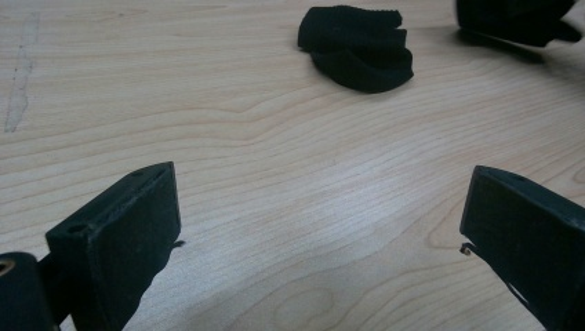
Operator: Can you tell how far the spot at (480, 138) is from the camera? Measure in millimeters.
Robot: Somewhere near 197 mm.
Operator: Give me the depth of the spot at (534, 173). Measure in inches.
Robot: Looks like 7.1 in.
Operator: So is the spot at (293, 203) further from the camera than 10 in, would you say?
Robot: no
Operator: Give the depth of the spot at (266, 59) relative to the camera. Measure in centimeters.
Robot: Maybe 23.4 cm.
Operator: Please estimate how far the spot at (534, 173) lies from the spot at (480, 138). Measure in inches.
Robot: Somewhere around 1.4 in.
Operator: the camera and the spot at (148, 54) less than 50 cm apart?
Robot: yes
